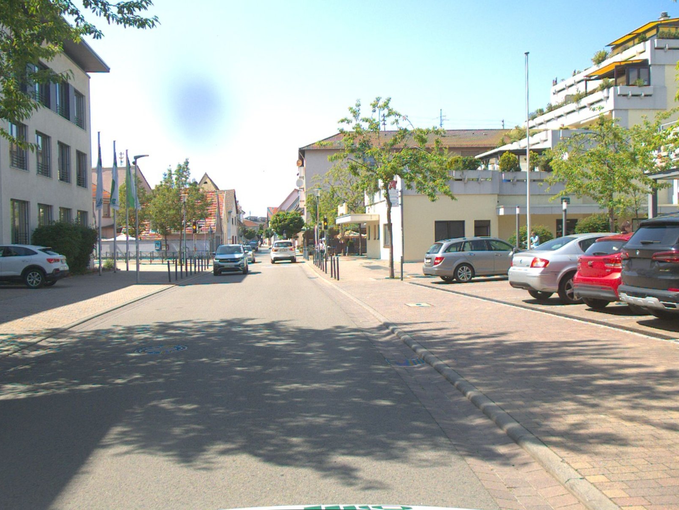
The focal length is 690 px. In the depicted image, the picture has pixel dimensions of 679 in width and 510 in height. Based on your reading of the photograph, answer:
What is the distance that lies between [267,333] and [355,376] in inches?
141

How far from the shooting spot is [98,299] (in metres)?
18.6

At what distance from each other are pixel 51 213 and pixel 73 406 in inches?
1183

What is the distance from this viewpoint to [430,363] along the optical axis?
8.80 meters

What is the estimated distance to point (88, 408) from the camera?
626 cm

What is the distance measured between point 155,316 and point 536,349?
8.05 meters

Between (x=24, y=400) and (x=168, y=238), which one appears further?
(x=168, y=238)

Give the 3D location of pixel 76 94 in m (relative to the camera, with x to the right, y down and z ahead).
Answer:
(-15.64, -9.03, 40.23)

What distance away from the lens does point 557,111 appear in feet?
175

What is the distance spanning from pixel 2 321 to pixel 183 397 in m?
8.57

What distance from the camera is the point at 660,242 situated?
1061cm

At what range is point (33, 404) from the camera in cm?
648

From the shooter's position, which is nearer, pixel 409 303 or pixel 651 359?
pixel 651 359

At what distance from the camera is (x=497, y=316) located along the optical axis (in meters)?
12.6

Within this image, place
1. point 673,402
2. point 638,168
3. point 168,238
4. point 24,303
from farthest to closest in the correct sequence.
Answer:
point 168,238
point 638,168
point 24,303
point 673,402

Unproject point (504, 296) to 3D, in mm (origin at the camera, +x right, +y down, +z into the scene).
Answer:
(3965, 957, 16610)

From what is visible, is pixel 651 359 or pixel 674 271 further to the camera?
pixel 674 271

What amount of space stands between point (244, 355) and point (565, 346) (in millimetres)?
4301

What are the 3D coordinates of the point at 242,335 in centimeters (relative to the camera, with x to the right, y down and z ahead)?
(-154, 122, 1084)

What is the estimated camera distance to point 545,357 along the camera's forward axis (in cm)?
848

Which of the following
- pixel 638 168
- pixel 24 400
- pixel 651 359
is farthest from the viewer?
pixel 638 168

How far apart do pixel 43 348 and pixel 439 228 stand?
33.7 m

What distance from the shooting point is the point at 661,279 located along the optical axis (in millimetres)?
10535
